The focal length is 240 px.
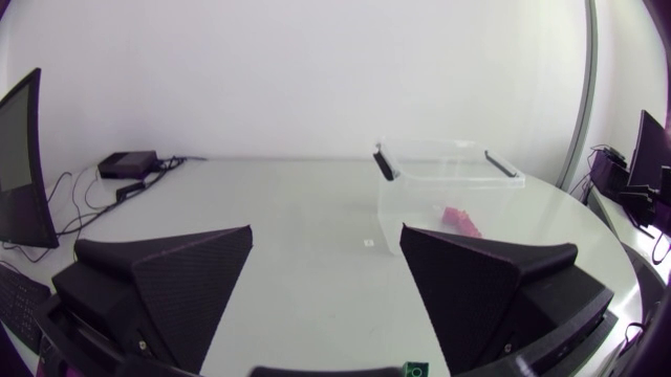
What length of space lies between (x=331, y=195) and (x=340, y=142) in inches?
9.02

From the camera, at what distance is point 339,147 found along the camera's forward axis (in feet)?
2.54

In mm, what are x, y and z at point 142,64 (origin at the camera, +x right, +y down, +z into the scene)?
(-635, -369, 578)

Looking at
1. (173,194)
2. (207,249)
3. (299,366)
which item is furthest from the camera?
(173,194)

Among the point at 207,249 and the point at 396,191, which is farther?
the point at 396,191

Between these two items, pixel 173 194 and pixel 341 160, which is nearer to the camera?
pixel 173 194

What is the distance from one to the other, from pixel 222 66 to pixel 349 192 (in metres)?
0.53

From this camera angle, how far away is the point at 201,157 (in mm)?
757

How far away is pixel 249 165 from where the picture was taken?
726mm

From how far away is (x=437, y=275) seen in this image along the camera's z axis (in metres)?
0.07

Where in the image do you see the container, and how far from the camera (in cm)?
(446, 180), 31.7 cm

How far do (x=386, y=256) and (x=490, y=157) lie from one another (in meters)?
0.33

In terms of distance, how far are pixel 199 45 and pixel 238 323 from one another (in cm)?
73.0

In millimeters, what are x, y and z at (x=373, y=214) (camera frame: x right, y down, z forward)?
(111, 100, 535)

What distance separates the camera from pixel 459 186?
0.32 metres

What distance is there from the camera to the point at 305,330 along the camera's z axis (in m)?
0.28

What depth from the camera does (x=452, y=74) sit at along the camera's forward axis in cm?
67.5

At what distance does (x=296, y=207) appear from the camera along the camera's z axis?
54.6 centimetres

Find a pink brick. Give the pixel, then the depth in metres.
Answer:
[459, 218], 0.378 metres

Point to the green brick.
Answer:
(415, 369)
